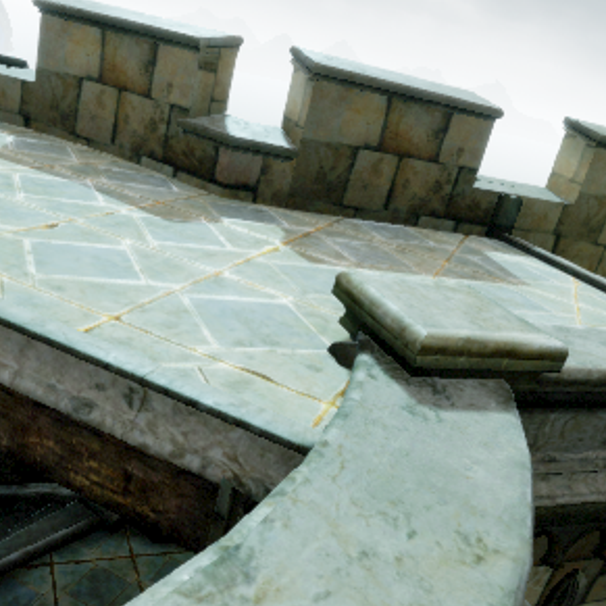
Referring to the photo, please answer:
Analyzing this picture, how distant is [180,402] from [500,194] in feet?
20.7

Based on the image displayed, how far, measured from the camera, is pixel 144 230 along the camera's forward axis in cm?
508

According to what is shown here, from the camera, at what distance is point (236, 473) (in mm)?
2581

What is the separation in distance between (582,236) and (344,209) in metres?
3.59

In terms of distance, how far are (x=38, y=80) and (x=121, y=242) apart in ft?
13.4

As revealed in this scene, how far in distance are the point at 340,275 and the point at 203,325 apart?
2.81 feet

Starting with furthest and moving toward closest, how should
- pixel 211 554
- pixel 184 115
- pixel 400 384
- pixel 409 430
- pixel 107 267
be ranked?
pixel 184 115 → pixel 107 267 → pixel 400 384 → pixel 409 430 → pixel 211 554

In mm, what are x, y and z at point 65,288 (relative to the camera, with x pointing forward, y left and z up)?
(3658, 1320, 79)

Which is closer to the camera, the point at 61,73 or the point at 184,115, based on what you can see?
the point at 184,115

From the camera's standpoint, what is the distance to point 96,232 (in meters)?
4.75

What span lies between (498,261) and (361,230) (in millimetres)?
1507

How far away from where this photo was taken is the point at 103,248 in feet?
14.6

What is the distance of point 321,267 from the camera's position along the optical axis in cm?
528

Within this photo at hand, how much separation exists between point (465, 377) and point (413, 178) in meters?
4.43

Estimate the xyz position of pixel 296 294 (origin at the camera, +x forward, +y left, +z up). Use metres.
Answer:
(4.52, 0.05, 0.05)

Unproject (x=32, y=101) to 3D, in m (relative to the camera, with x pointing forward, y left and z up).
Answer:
(7.73, 3.16, 2.35)

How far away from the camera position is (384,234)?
704cm

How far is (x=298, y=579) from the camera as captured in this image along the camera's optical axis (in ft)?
5.96

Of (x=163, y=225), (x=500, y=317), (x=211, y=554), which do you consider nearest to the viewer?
(x=211, y=554)

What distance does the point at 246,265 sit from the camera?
4.86 metres

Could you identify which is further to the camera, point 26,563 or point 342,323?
point 26,563

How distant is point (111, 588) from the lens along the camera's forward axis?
7.42 m

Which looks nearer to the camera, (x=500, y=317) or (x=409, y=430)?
(x=409, y=430)
